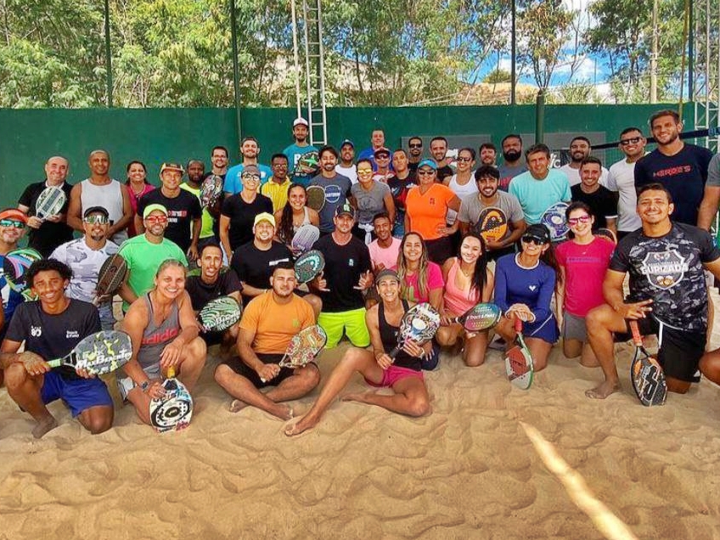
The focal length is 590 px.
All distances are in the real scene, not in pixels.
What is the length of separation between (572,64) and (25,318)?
77.9 feet

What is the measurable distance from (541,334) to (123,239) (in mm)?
4073

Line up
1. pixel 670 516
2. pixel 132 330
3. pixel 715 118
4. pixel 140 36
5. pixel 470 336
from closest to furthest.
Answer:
pixel 670 516 → pixel 132 330 → pixel 470 336 → pixel 715 118 → pixel 140 36

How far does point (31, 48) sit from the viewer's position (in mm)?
16675

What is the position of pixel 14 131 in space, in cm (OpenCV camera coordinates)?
(-628, -252, 1054)

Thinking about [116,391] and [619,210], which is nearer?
[116,391]

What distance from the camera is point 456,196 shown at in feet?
19.4

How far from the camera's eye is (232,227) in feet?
19.0

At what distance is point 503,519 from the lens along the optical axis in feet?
9.81

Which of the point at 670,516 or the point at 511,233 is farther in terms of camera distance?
the point at 511,233

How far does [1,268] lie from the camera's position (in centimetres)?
452

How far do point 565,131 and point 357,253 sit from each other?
9612 millimetres

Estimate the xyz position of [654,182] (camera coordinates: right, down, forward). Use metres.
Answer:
(2.19, -0.65, 4.40)

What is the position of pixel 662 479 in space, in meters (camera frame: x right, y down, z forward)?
(1.67, 1.15, 3.26)

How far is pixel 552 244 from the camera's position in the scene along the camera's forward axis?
200 inches

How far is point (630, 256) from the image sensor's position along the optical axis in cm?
422

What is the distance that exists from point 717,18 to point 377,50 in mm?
8698

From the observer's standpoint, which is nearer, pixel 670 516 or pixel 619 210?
pixel 670 516

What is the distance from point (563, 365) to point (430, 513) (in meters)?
2.36

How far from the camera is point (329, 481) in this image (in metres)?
3.36

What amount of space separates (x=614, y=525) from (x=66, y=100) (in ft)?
58.0

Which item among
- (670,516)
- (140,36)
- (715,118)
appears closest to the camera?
(670,516)

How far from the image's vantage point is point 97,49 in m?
17.6
